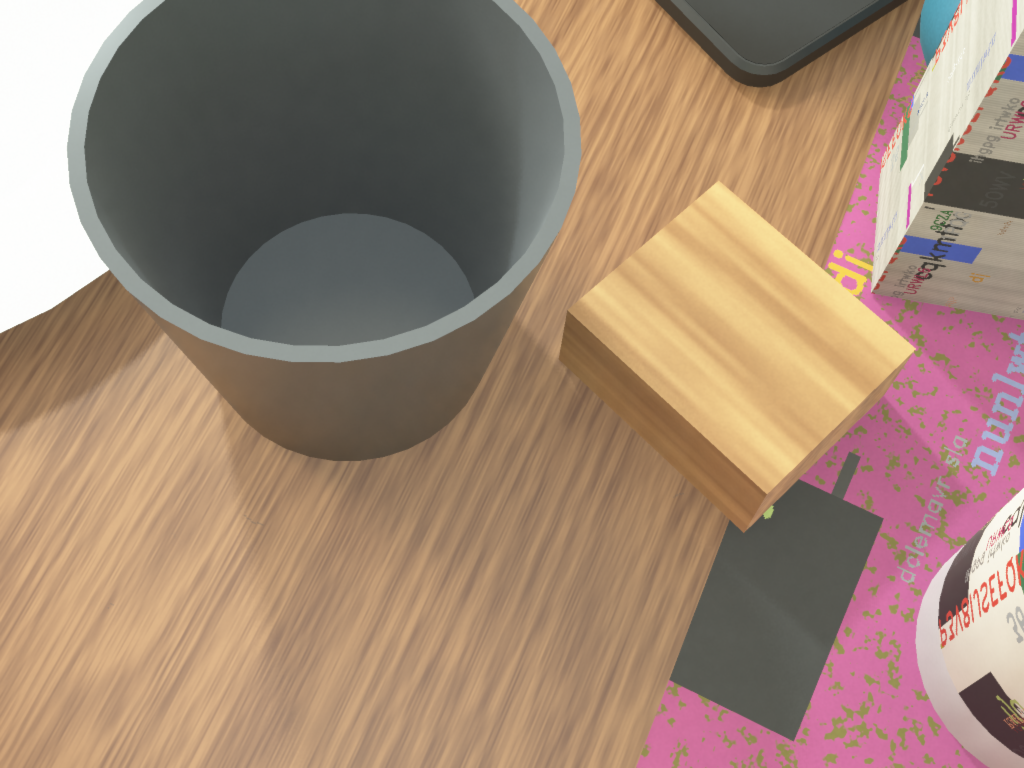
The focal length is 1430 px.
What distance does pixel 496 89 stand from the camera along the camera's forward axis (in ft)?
0.918

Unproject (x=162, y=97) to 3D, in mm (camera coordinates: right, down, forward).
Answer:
(-67, -55, 274)

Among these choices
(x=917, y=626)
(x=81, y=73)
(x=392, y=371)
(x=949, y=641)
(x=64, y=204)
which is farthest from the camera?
(x=81, y=73)

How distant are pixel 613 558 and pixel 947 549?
72 mm

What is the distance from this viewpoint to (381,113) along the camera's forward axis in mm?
304

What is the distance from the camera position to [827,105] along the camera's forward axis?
355 millimetres

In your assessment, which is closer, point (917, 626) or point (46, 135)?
point (917, 626)

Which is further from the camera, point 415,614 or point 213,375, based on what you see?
point 415,614

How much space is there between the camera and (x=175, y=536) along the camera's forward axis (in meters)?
0.301

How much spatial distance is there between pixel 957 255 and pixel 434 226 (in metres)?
0.116

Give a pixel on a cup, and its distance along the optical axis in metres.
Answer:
(328, 199), 0.326 metres

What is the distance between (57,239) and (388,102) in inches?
3.16

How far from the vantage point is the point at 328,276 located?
0.323 meters

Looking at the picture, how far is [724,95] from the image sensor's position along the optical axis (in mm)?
355

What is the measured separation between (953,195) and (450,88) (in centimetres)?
10.5

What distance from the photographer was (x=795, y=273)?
12.08 inches

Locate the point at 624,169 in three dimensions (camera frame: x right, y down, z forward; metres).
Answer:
(0.027, -0.052, 0.344)

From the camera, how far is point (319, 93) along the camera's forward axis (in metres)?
0.299
